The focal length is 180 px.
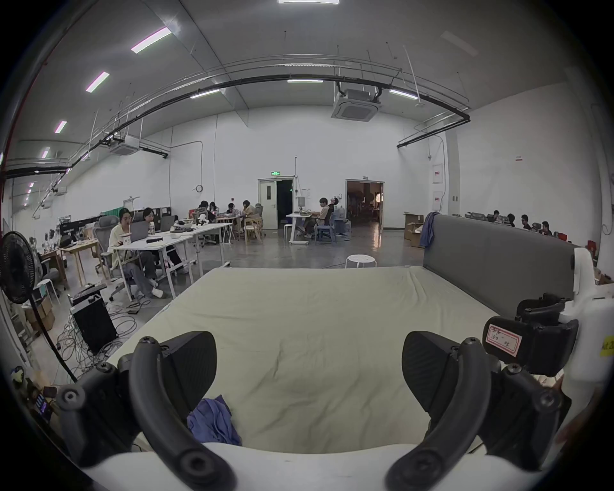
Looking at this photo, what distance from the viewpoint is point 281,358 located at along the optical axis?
1.955ft

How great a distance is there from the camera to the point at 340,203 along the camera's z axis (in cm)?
707.2

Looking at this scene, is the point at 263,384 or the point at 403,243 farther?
the point at 403,243

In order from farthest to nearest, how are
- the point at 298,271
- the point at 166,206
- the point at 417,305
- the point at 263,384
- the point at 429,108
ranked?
the point at 166,206, the point at 429,108, the point at 298,271, the point at 417,305, the point at 263,384

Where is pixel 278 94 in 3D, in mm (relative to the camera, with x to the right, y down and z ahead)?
(-1078, -5593, 5130)

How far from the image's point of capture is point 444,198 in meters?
6.002

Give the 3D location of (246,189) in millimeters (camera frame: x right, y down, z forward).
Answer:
(-2454, -2271, 6859)

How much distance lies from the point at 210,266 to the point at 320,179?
212.09 inches

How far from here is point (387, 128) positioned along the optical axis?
20.735ft

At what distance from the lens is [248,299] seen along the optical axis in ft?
3.387

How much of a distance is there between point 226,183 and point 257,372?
25.009ft

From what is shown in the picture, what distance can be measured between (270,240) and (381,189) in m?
5.058

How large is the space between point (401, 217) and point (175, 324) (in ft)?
27.109

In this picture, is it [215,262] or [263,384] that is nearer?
[263,384]

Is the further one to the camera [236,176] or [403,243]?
[236,176]

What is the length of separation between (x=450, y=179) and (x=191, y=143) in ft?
36.686

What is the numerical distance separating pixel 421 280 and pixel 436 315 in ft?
1.623

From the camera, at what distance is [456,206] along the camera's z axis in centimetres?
577.4

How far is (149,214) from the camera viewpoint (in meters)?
2.143

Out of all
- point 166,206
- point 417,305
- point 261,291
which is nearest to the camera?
point 417,305

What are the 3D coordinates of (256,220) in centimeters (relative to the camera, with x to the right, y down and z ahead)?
(-145.7, -74.2, 503.8)

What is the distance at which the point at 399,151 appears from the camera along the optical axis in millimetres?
6559

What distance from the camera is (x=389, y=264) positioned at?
3.221m
